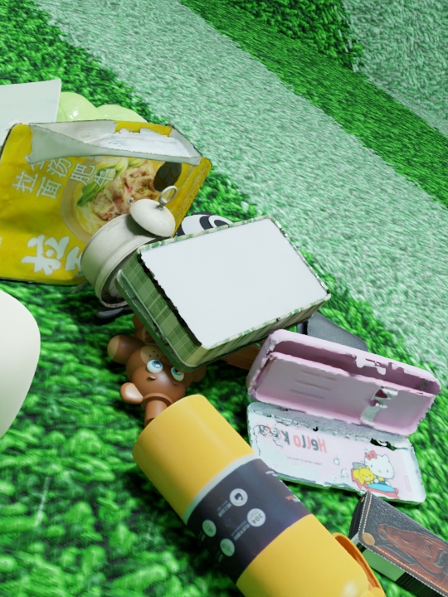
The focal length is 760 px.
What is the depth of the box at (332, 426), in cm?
73.6
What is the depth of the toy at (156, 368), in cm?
68.1
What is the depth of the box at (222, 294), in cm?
71.8
